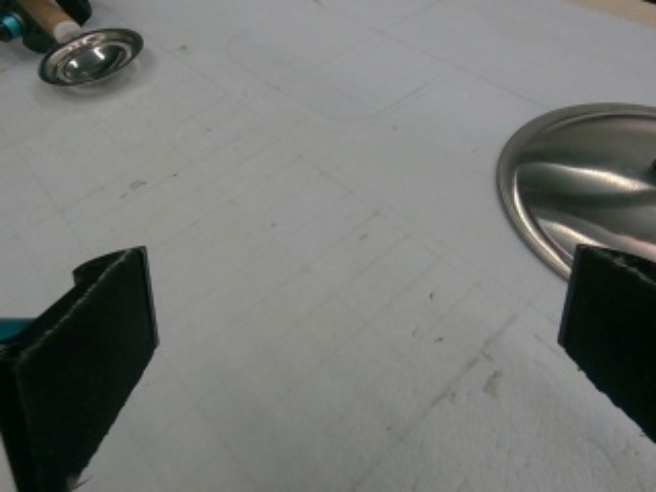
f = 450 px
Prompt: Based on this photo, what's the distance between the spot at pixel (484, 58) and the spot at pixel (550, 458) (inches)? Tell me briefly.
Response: Straight line: 9.9 in.

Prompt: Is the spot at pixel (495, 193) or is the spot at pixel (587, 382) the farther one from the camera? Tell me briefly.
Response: Probably the spot at pixel (495, 193).

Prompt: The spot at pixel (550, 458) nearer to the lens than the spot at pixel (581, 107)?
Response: Yes.

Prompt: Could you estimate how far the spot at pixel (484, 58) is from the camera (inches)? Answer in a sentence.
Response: It's 12.0 in away.

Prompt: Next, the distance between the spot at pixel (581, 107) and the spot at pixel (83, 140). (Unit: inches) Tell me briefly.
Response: Straight line: 11.7 in.

